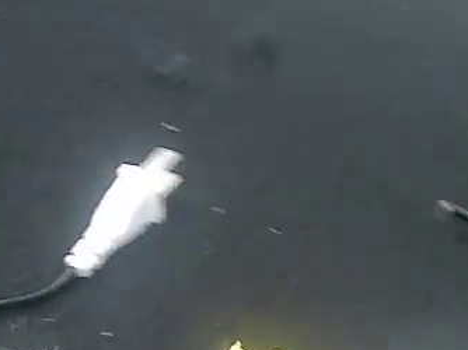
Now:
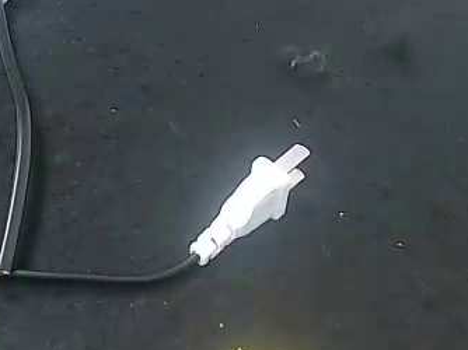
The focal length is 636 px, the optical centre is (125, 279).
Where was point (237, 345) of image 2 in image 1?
out of view
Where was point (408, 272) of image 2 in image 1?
[287, 256]
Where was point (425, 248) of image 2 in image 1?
[301, 231]
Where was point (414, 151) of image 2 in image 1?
[284, 140]
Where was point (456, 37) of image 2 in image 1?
[316, 25]
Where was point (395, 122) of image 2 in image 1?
[264, 114]
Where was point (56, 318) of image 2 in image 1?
out of view
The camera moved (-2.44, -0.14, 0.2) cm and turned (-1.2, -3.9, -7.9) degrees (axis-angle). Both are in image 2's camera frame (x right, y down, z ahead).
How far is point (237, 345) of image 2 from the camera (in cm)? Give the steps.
In image 1: out of view, so can't triangulate
Depth by eye ≈ 20.2 cm
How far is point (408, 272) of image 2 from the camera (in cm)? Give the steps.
In image 1: (287, 256)
Lens distortion: small
Corrected for the turn = (287, 256) rotated by (1.2, 3.9, 7.9) degrees = (337, 268)
Shift in x = 337 - 408 = -71 px
Pixels from centre = 337 - 125 = 212 px
Depth = (focal length × move right - pixels from centre × move ahead) / shift = (636 × (-2.44) - 212 × 0.2) / (-71) = (-1551.84 - 42.4) / (-71) = -1594.24 / (-71) = 22.5 cm
